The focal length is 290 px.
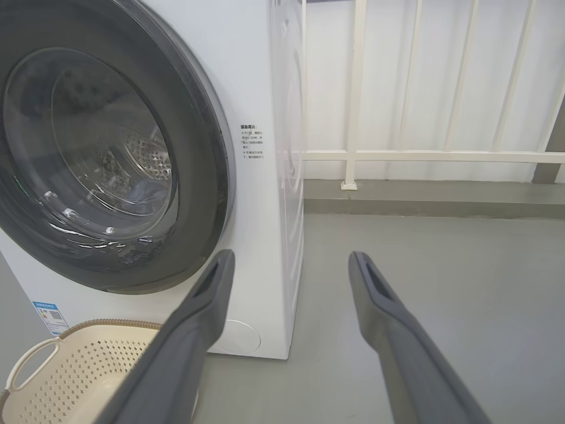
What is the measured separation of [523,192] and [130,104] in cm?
149.7

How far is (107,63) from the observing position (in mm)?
371

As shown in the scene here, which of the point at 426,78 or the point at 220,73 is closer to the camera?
the point at 220,73

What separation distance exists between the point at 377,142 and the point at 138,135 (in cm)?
97.8

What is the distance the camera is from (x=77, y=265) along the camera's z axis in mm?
500

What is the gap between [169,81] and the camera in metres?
0.341

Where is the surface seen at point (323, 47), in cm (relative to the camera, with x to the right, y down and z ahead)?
(15.2, -60.9, 105.6)

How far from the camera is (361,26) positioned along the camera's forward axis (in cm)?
98.0

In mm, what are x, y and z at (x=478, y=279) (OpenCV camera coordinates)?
(568, 196, 825)

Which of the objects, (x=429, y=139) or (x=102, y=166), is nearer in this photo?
(x=102, y=166)

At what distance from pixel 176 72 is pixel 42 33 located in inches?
8.27

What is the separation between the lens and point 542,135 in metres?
1.128

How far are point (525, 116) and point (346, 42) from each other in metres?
0.772

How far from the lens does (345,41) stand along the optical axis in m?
1.039

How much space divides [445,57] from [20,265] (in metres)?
1.409

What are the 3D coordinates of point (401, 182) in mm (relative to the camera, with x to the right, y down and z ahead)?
(543, -132, 1307)

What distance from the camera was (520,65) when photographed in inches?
40.03

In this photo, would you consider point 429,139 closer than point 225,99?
No

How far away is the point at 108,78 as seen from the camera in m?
0.412

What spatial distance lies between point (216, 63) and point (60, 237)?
1.339ft

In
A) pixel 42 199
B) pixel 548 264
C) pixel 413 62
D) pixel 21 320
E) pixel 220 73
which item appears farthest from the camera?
pixel 413 62

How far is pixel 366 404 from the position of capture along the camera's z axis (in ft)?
1.710

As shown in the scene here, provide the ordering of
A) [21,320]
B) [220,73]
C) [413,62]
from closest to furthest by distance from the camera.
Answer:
[220,73] < [21,320] < [413,62]
